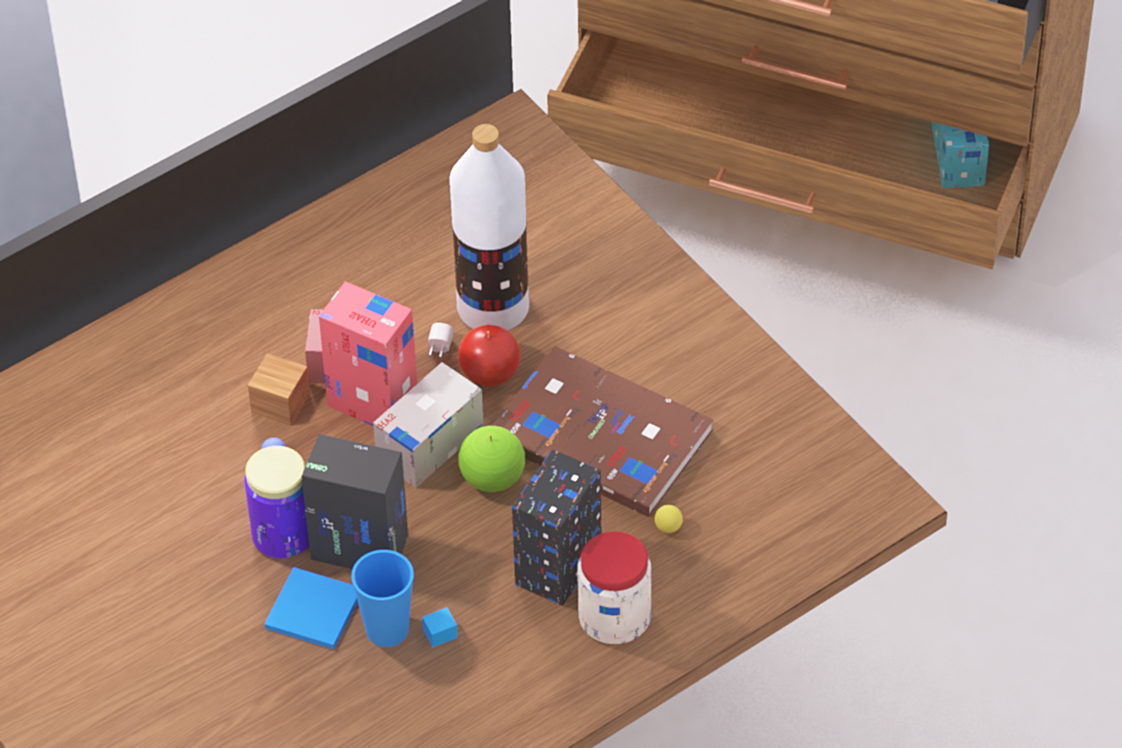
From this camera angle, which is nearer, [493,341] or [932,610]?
[493,341]

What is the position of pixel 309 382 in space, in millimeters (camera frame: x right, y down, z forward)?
(-303, 10, 4668)

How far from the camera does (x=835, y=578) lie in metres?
4.476

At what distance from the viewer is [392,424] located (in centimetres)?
453.3

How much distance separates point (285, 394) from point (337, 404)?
7.2 cm

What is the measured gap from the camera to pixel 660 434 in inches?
180.56

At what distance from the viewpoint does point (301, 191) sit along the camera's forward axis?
16.014 ft

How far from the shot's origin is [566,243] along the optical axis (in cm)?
480.3

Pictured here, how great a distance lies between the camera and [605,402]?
461.8cm

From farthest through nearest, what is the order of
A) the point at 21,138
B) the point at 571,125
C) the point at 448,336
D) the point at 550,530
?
the point at 571,125, the point at 21,138, the point at 448,336, the point at 550,530

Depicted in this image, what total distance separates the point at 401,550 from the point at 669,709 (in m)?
0.930

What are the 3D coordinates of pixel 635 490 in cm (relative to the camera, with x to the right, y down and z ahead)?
(8.8, 13.6, 453.5)

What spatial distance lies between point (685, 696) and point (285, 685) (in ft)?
3.516

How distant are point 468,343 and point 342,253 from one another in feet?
0.860

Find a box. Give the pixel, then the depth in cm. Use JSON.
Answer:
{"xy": [353, 501], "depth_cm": 438.7}

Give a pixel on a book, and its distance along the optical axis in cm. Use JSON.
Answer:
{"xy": [606, 427], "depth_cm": 459.4}

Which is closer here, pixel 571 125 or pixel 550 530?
pixel 550 530

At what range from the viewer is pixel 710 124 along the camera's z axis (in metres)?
5.835

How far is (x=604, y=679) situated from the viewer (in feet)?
14.410
